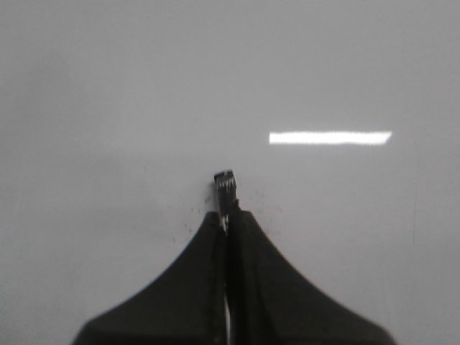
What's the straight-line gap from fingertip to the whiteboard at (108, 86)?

0.318 meters

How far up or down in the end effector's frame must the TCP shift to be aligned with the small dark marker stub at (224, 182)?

down: 0.084 meters

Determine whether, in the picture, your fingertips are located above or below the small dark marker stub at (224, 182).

below

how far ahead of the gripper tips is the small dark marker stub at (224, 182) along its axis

0.245 meters

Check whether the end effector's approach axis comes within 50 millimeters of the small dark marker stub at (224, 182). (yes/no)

no

